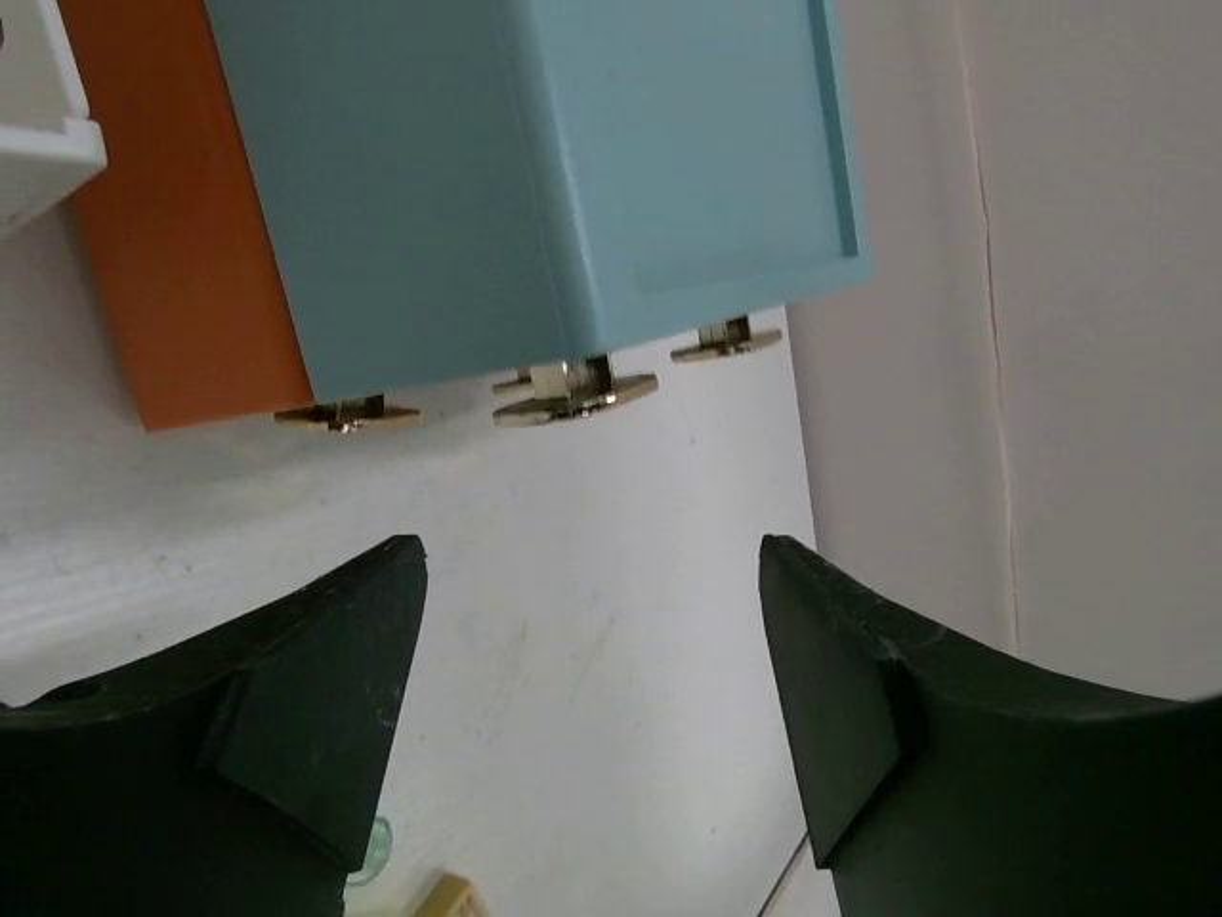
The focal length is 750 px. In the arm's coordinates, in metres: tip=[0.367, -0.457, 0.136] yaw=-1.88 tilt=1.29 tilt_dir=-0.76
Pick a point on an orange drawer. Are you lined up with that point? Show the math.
Orange drawer: pixel (182, 249)
Spot straight below the gripper: (252, 563)
Gap right in the picture ≈ -0.050 m
Gap up in the picture ≈ 0.064 m
Picture right, in the arm's axes = (cos(yaw), sin(yaw)) = (cos(-1.88), sin(-1.88)) = (-0.304, -0.953)
Picture up, in the arm's axes = (-sin(yaw), cos(yaw)) = (0.953, -0.304)
Move = gap right * picture right + gap up * picture up = -0.050 * (-0.304, -0.953) + 0.064 * (0.953, -0.304) = (0.076, 0.028) m
New position = tip + move = (0.367, -0.457) + (0.076, 0.028) = (0.443, -0.429) m
Distance to move = sqrt(0.076^2 + 0.028^2) = 0.081 m
Lined up (within 0.02 m)? 0.081 >= 0.02, so no
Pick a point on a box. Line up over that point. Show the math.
Box: pixel (554, 172)
Spot straight below the gripper: (252, 563)
Gap right in the picture ≈ -0.045 m, after correcting for the viewing angle (in raw pixels, the point is right of the landing spot)
Gap up in the picture ≈ 0.051 m
Picture right, in the arm's axes = (cos(yaw), sin(yaw)) = (cos(-1.88), sin(-1.88)) = (-0.304, -0.953)
Picture up, in the arm's axes = (-sin(yaw), cos(yaw)) = (0.953, -0.304)
Move = gap right * picture right + gap up * picture up = -0.045 * (-0.304, -0.953) + 0.051 * (0.953, -0.304) = (0.062, 0.027) m
New position = tip + move = (0.367, -0.457) + (0.062, 0.027) = (0.429, -0.430) m
Distance to move = sqrt(0.062^2 + 0.027^2) = 0.068 m
Lined up before the move (within 0.02 m)? 0.068 >= 0.02, so no
